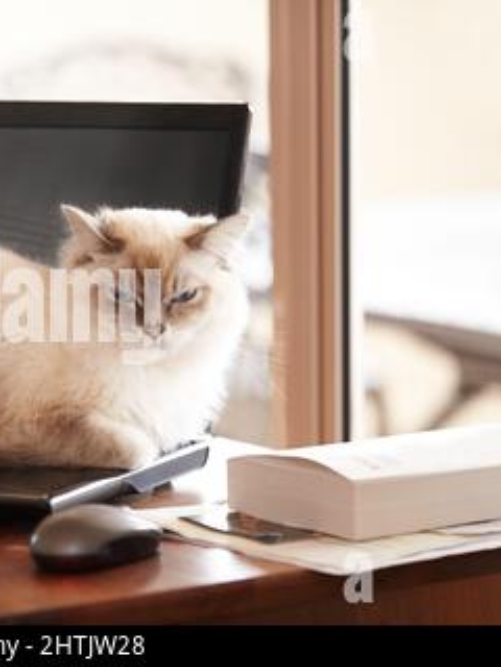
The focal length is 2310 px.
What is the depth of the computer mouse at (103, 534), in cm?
151.8
